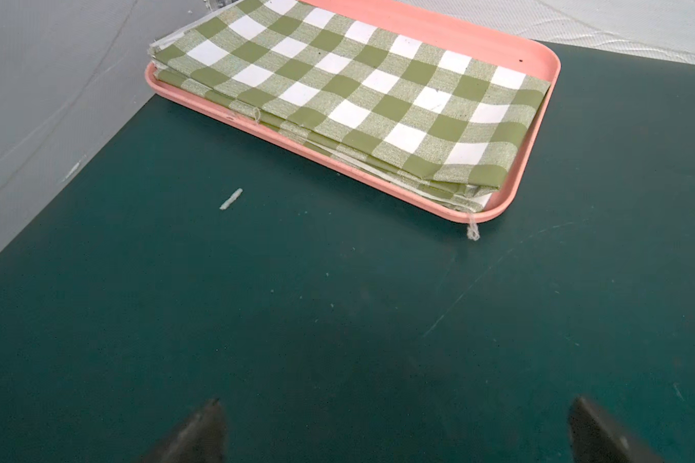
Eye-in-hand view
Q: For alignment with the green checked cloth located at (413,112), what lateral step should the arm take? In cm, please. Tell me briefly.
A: About 1.2 cm right, I think.
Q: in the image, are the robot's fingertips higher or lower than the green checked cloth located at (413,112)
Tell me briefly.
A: The robot's fingertips are lower in the image.
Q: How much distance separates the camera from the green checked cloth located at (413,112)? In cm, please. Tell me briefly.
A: 25.8 cm.
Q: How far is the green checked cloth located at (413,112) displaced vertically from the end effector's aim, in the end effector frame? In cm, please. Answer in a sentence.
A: Nudge it 4.5 cm up.
